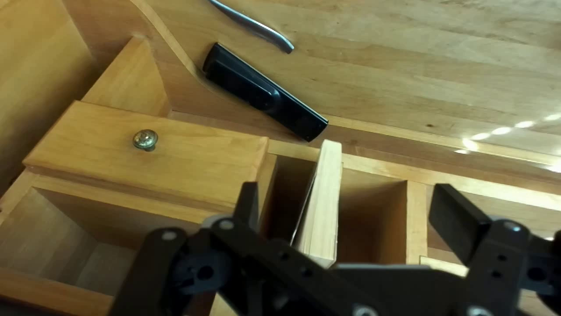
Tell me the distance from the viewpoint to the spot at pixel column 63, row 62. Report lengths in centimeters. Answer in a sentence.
The estimated depth of the spot at pixel column 63, row 62 from the camera is 43.5 cm.
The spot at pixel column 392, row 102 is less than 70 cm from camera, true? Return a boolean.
True
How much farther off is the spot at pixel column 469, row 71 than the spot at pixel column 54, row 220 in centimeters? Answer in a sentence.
In this image, the spot at pixel column 469, row 71 is behind the spot at pixel column 54, row 220 by roughly 5.2 cm.
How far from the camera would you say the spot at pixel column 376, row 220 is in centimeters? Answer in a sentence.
As far as I can tell, the spot at pixel column 376, row 220 is 38.0 cm from the camera.
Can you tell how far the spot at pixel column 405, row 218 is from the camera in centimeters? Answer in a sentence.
As far as I can tell, the spot at pixel column 405, row 218 is 29.4 cm from the camera.
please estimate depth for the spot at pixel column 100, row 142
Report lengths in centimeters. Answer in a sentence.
From the lens, the spot at pixel column 100, row 142 is about 30.1 cm away.
